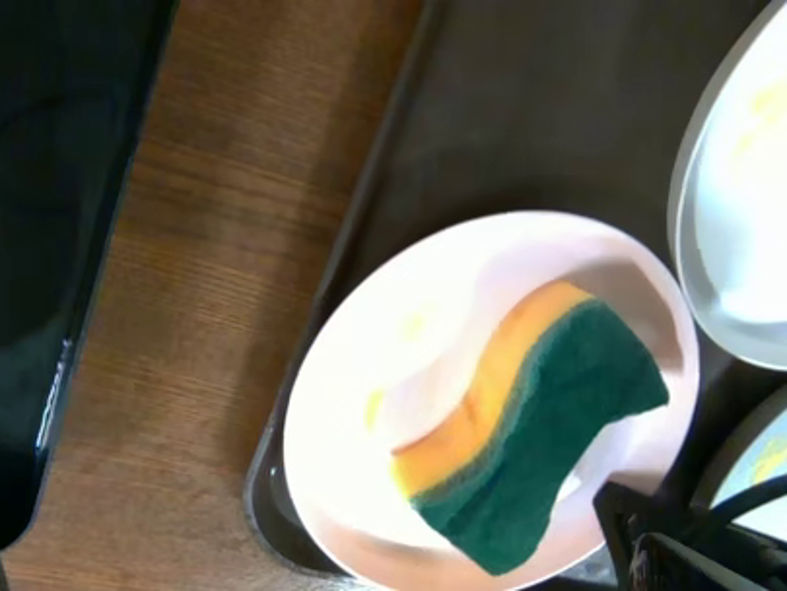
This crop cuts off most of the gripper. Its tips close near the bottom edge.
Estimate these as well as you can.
Relative to the gripper's current aim, how far over and up or down is the black tray seen at (547, 94) (cm)? Tell me briefly. Correction is 8.7 centimetres to the right and 5.5 centimetres up.
Looking at this frame, how far are the fingertips from the sponge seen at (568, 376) (cm)? Tell me briefly. That's about 18.4 centimetres.
Tell me whether the jaws would still fall short of the black tray seen at (547, 94) once pushed 9 centimetres along their axis. Yes.
